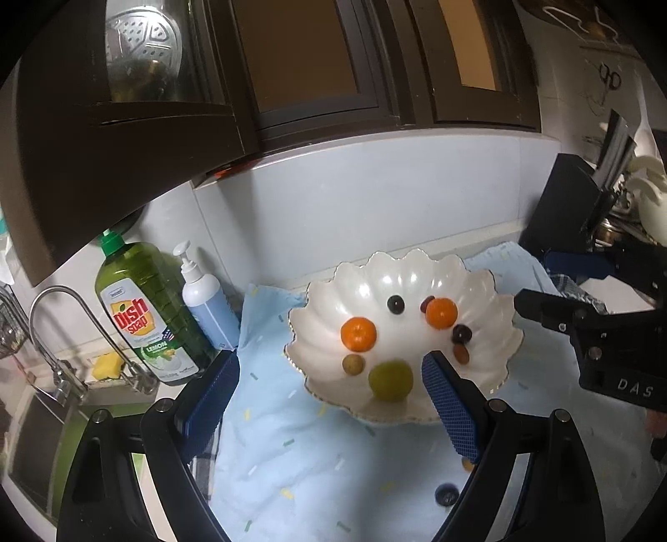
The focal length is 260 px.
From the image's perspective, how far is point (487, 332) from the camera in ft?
0.896

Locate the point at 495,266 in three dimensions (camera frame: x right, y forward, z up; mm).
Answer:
(298, 394, 31)

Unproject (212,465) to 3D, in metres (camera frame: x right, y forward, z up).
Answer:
(-0.136, 0.217, -0.210)

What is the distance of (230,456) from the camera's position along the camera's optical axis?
0.743 ft

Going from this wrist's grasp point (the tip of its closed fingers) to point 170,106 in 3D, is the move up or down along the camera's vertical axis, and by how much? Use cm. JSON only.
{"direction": "up", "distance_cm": 17.3}

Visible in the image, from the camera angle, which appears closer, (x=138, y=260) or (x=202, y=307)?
(x=138, y=260)

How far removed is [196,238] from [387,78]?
0.448 meters

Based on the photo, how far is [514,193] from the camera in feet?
1.317

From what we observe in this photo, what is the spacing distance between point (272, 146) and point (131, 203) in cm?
32.5

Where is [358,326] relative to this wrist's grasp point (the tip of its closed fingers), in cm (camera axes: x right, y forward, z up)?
(3.5, 18.2, -1.9)

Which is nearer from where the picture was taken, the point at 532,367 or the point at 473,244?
the point at 532,367

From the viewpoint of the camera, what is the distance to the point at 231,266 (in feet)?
1.235

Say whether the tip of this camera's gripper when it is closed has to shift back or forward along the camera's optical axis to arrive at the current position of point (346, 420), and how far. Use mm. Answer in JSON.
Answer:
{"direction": "forward", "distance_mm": 121}

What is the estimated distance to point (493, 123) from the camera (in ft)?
1.240

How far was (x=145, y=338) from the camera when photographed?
274 millimetres

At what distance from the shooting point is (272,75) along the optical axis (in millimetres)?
352

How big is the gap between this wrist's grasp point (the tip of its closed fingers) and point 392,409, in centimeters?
14.2

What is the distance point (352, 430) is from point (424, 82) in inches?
21.09

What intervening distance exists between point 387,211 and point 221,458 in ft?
1.342

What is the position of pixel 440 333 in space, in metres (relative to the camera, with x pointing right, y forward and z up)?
(0.149, 0.319, -0.067)

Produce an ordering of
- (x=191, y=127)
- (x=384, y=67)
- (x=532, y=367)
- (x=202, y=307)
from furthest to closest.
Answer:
(x=384, y=67) > (x=202, y=307) > (x=532, y=367) > (x=191, y=127)

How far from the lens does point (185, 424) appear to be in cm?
6.2

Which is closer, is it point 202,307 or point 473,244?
point 202,307

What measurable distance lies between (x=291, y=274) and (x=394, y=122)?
34.9 cm

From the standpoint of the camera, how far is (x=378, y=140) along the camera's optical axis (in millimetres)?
318

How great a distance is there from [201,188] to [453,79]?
0.478 meters

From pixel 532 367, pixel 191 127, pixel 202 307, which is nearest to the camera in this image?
pixel 191 127
